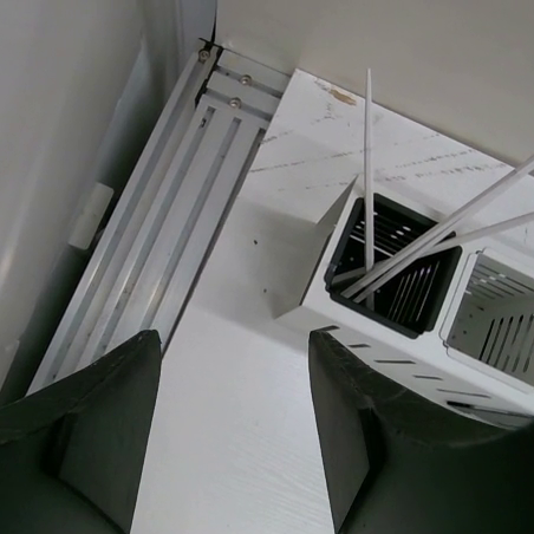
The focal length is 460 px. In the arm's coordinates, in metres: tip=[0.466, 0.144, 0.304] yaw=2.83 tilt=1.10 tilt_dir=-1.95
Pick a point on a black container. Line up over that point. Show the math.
Black container: at (409, 301)
Going straight down, the gripper lands at: (207, 372)
Error right in the picture ≈ 0.159 m
Error up in the picture ≈ 0.051 m
Picture right, in the arm's axes = (cos(yaw), sin(yaw)) = (cos(2.83), sin(2.83)) = (-0.952, 0.307)
Picture up, in the arm's axes = (-sin(yaw), cos(yaw)) = (-0.307, -0.952)
Move = error right * picture right + error up * picture up = 0.159 * (-0.952, 0.307) + 0.051 * (-0.307, -0.952) = (-0.167, 0.000) m
Goal = tip + move = (0.466, 0.144) + (-0.167, 0.000) = (0.299, 0.144) m
Length of the move = sqrt((-0.167)^2 + 0.000^2) = 0.167 m
Lined up before moving (within 0.02 m)? 0.167 >= 0.02, so no
